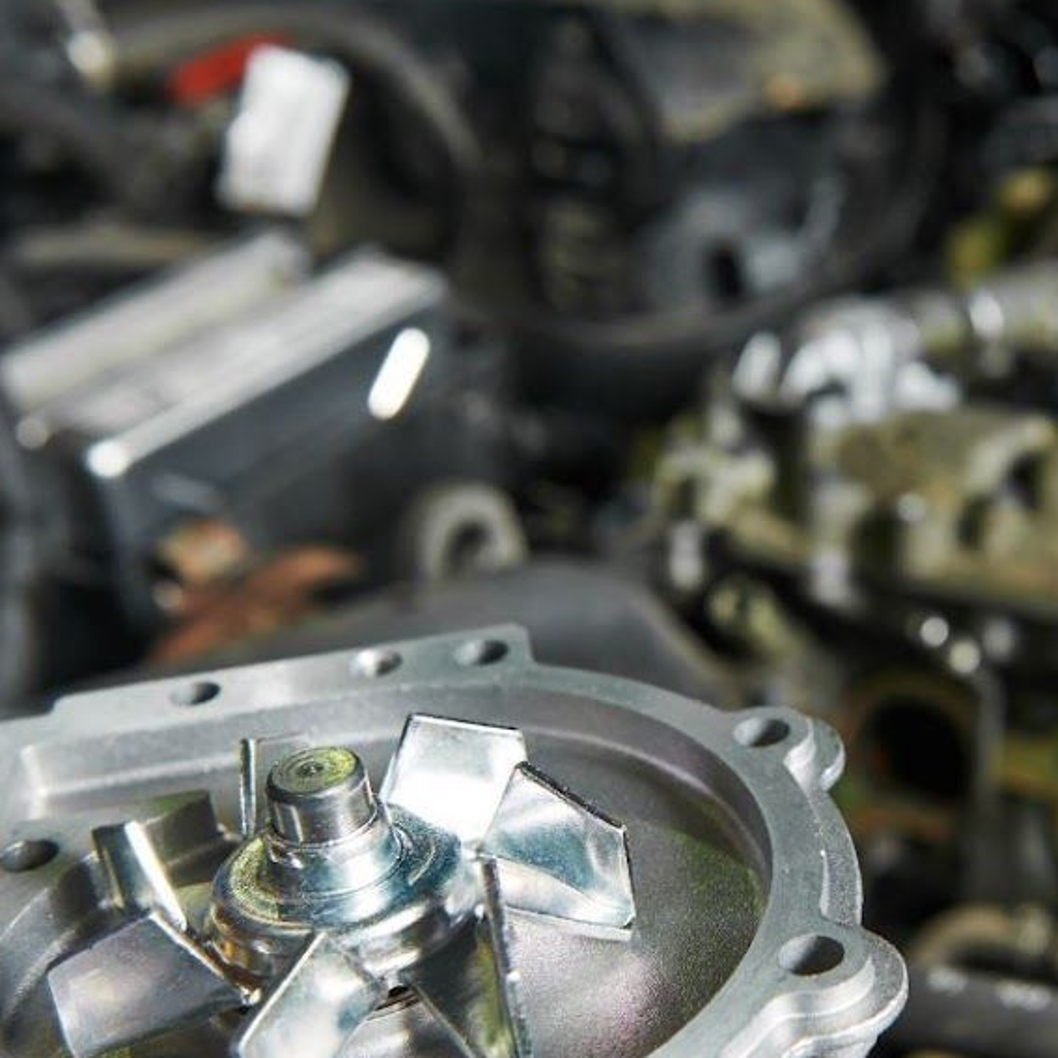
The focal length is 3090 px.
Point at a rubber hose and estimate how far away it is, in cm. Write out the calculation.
Position in the image: (308, 30)
Edge pixels: (111, 19), (465, 109)
Apparent span = √((465 - 111)² + (109 - 19)²) = 365 px
True span ≈ 12.2 cm
Depth = focal length · true span / apparent span = 3090 · 12.2 / 365 = 103.3 cm
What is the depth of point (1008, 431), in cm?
95.9
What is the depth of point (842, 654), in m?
0.986
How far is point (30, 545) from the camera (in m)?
0.855
